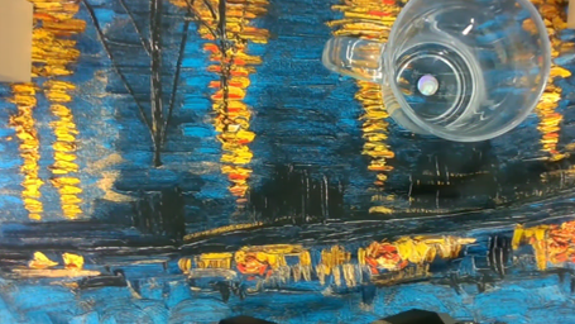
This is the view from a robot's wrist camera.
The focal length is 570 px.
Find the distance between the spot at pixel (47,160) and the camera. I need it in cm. 46.0 centimeters
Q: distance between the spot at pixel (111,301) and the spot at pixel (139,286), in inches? 1.0 inches
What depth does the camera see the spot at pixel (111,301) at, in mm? 457 millimeters
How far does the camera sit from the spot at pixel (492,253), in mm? 438 millimeters
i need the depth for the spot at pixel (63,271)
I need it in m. 0.460 meters
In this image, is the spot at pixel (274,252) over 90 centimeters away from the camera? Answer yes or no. no
